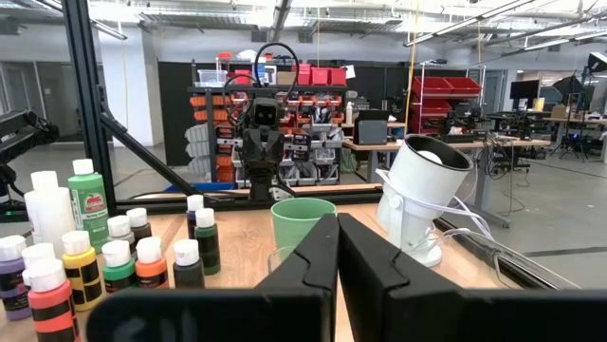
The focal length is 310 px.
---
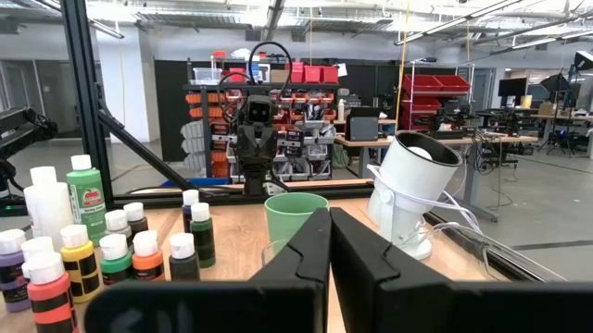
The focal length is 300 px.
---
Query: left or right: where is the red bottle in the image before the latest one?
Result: Left.
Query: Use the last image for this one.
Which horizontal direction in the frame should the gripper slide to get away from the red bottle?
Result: Right.
